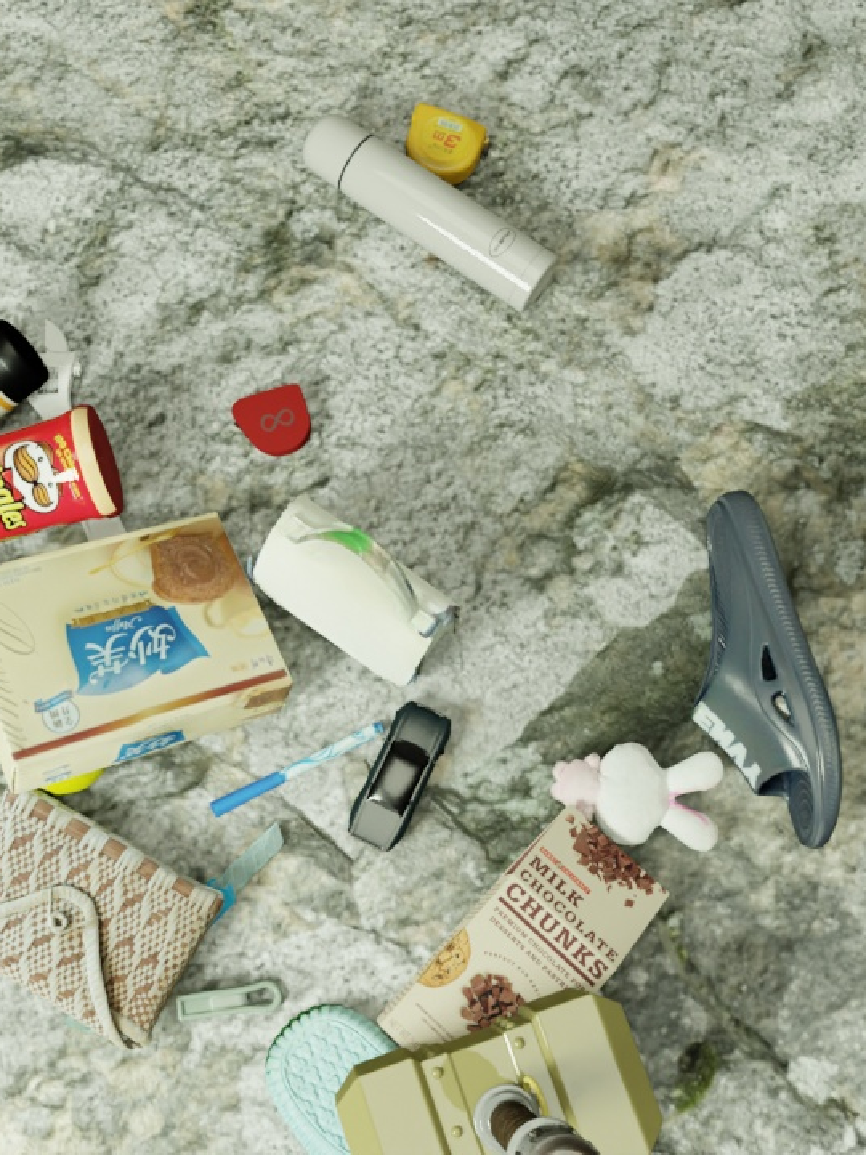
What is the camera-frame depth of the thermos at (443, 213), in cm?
118.1
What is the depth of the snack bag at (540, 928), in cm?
103.8
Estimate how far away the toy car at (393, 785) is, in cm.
108.4
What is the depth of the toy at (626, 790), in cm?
108.3
